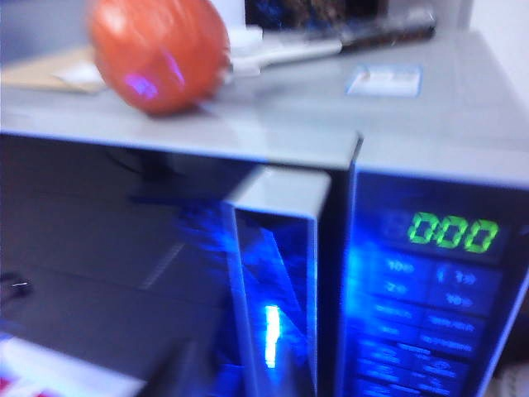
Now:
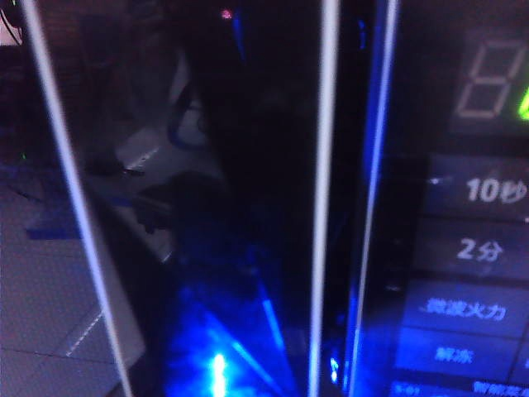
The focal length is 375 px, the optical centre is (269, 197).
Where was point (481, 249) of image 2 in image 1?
[397, 288]
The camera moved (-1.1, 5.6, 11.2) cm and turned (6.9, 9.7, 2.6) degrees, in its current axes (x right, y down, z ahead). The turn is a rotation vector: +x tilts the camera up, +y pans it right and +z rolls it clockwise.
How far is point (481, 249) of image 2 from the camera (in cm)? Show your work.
Match in image 1: (397, 288)
Lens distortion: small
Without the rotation = (397, 288) rotated by (-6.9, -9.7, -2.6) degrees = (337, 328)
Shift in x = 337 - 481 = -144 px
Pixels from centre = 337 - 269 = 68 px
Depth = (focal length × move right - pixels from centre × move ahead) / shift = (375 × (-1.1) - 68 × 11.2) / (-144) = (-412.5 - 761.6) / (-144) = -1174.1 / (-144) = 8.2 cm
